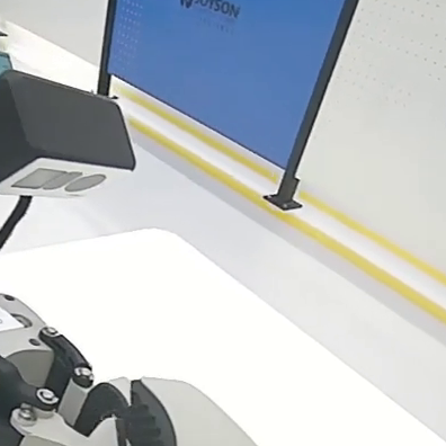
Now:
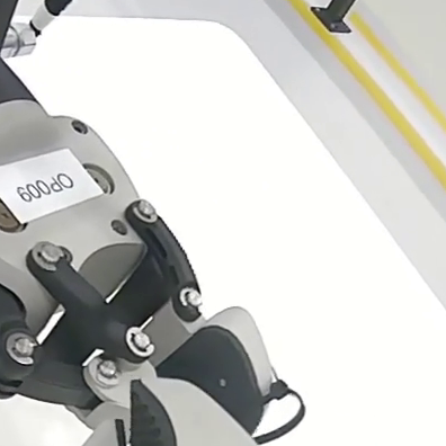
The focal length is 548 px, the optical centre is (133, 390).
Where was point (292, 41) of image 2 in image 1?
[251, 225]
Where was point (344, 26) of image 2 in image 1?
[295, 204]
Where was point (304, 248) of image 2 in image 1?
[258, 370]
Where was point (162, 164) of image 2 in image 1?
[128, 329]
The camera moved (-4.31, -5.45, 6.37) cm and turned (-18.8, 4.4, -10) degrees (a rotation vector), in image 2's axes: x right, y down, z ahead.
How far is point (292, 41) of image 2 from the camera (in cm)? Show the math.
Match in image 1: (251, 225)
Lens distortion: too large to triangulate
Depth ≈ 190.2 cm
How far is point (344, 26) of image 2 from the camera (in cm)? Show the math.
Match in image 1: (295, 204)
Lens distortion: too large to triangulate
Depth ≈ 183.3 cm
